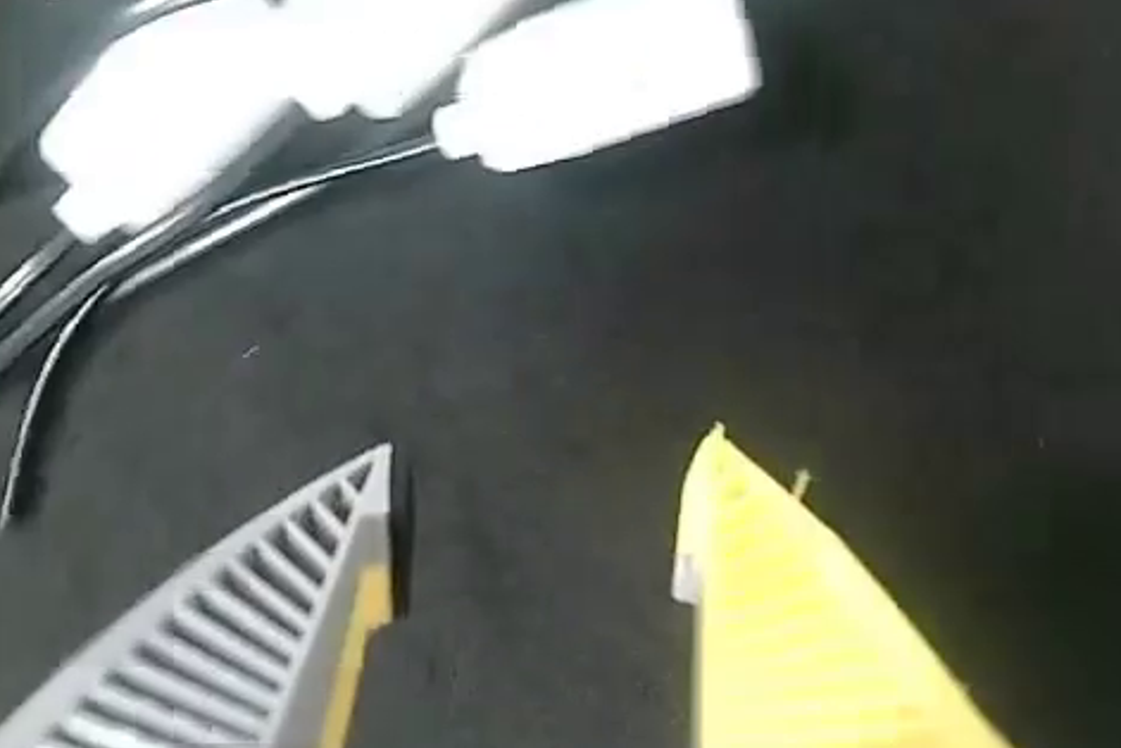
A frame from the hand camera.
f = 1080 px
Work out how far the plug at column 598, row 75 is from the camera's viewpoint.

Roughly 19.5 centimeters.

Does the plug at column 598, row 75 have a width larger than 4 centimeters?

No.

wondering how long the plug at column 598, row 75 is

Roughly 6.3 centimeters.

